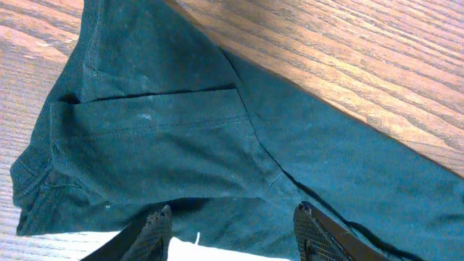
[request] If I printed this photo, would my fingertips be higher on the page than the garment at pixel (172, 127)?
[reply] no
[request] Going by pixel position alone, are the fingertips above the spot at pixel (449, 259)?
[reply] yes
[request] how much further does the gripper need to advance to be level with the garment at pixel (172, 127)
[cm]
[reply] 9.3
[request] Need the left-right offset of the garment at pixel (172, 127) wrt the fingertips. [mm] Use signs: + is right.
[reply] -46
